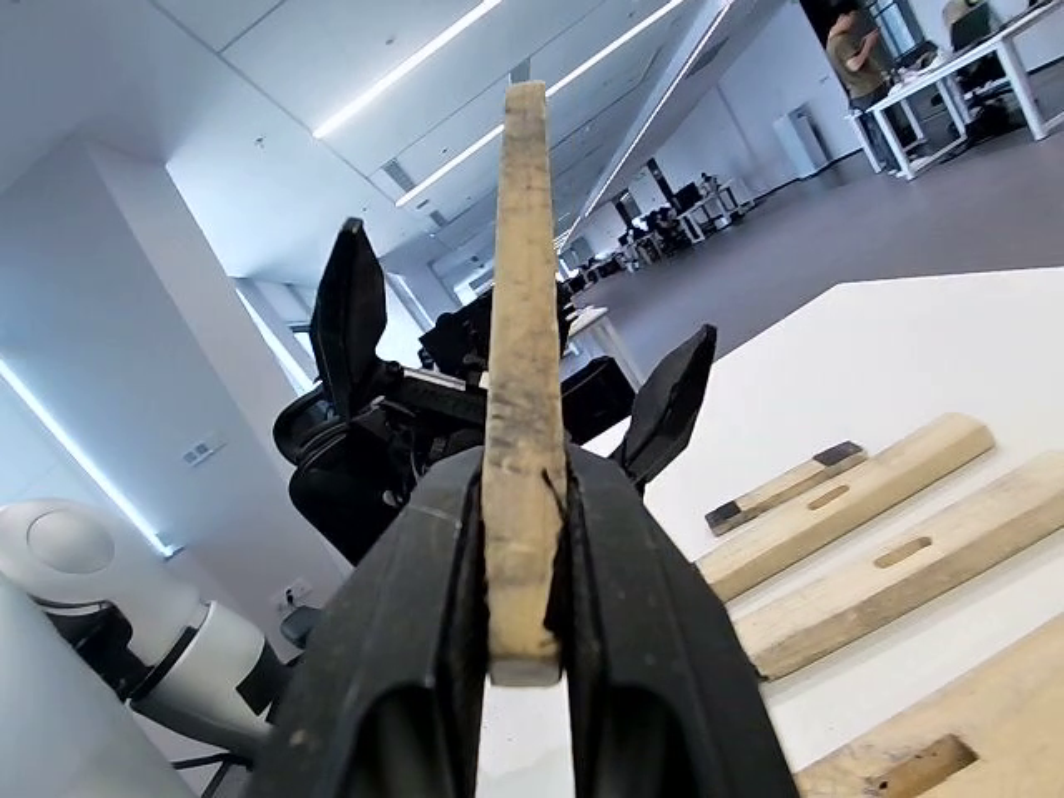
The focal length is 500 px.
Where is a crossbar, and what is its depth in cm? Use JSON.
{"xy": [524, 316], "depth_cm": 9.6}
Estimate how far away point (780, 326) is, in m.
0.773
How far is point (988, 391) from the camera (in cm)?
37.7
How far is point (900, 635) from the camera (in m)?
0.257
